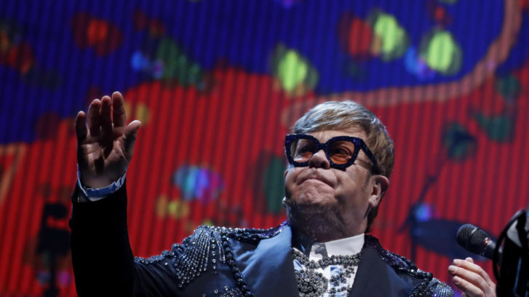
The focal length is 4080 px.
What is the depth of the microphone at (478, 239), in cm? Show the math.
Edge pixels: (456, 232), (494, 251)
Physical size across the view ≈ 7.3 cm
Size in pixels = sqrt((494 - 456)^2 + (251 - 232)^2) = 42 px
Distance from the camera = focal length * physical size / size in pixels = 4080 * 7.3 / 42 = 709.1 cm
